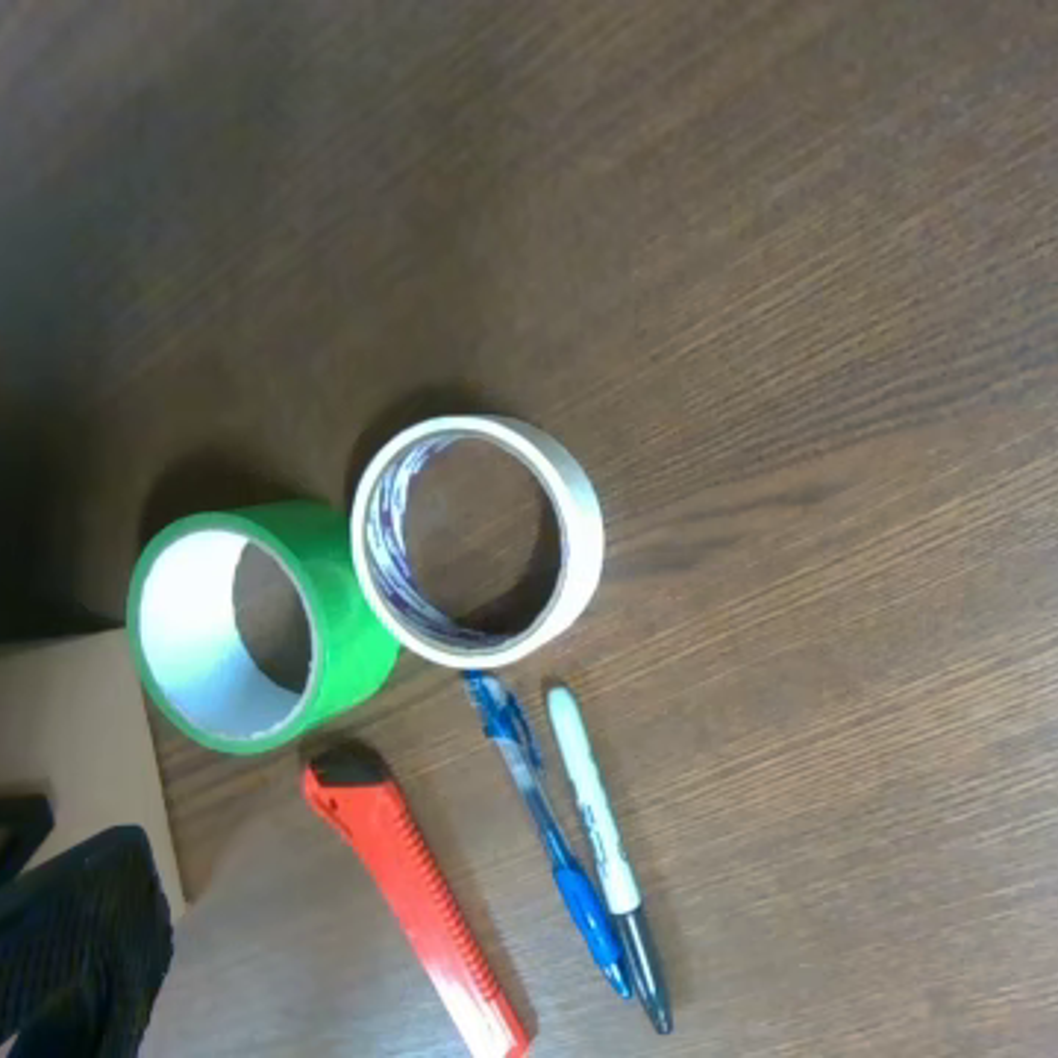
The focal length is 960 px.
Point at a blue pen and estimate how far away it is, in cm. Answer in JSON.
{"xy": [506, 733], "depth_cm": 36.2}
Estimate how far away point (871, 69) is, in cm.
30.0
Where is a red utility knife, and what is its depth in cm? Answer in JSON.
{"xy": [351, 789], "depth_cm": 37.7}
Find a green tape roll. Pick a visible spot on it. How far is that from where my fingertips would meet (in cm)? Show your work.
Where the fingertips would meet: pixel (624, 876), depth ~ 9.5 cm
Green tape roll: pixel (213, 689), depth ~ 37.6 cm
Forward = object depth - fingertip depth = 37.6 - 9.5 = 28.1 cm
Right of the fingertips ~ -16.3 cm
Down from the fingertips ~ 3.0 cm
Straight-line distance = sqrt(forward**2 + right**2 + down**2) = sqrt(28.1**2 + (-16.3)**2 + 3.0**2) = 32.6 cm
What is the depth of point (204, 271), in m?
0.388
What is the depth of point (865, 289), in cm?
30.9
